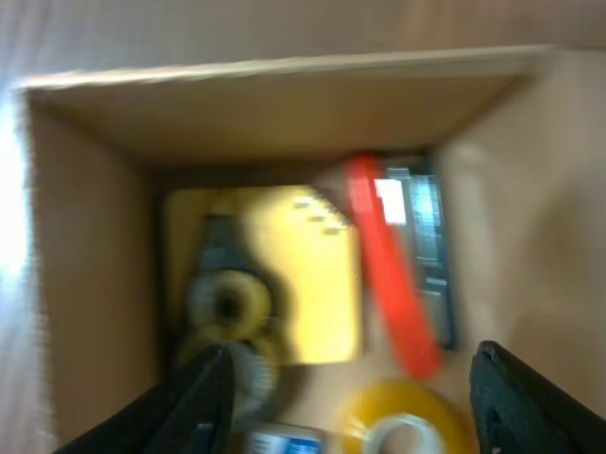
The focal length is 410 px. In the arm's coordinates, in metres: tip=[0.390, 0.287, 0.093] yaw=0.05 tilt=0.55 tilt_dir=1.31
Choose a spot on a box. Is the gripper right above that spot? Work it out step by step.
Box: at (527, 112)
Where the gripper would land: (311, 321)
Gap right in the picture: about 0.060 m
Gap up in the picture: about 0.073 m
Picture right, in the arm's axes = (cos(yaw), sin(yaw)) = (cos(0.05), sin(0.05)) = (0.999, 0.050)
Picture up, in the arm's axes = (-sin(yaw), cos(yaw)) = (-0.050, 0.999)
Move = gap right * picture right + gap up * picture up = 0.060 * (0.999, 0.050) + 0.073 * (-0.050, 0.999) = (0.056, 0.076) m
Target = tip + move = (0.390, 0.287) + (0.056, 0.076) = (0.446, 0.363) m
Distance to move = sqrt(0.056^2 + 0.076^2) = 0.094 m
Lined up (within 0.02 m)? 0.094 >= 0.02, so no
